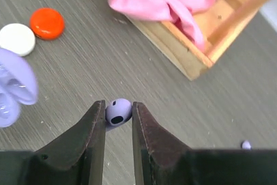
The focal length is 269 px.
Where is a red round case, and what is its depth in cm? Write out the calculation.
Position in the image: (46, 23)
Edges: (29, 23), (64, 23)
Size in pixels = 64 - 29 = 35 px
Physical size ≈ 4.9 cm
Distance from the camera = focal length · physical size / size in pixels = 269 · 4.9 / 35 = 37.7 cm
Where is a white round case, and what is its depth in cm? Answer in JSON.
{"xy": [16, 39], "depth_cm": 36.3}
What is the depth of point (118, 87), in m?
0.407
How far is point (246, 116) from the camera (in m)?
0.470
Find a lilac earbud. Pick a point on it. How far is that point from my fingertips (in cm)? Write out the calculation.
Where the fingertips would meet: pixel (118, 107), depth ≈ 14.9 cm
Lilac earbud: pixel (118, 111), depth ≈ 13.6 cm
Forward = object depth - fingertip depth = 13.6 - 14.9 = -1.3 cm
Right of the fingertips ≈ 0.0 cm
Down from the fingertips ≈ 0.0 cm
Total distance = √(forward² + right² + down²) = √((-1.3)² + 0.0² + 0.0²) = 1.3 cm
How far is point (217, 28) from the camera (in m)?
0.497
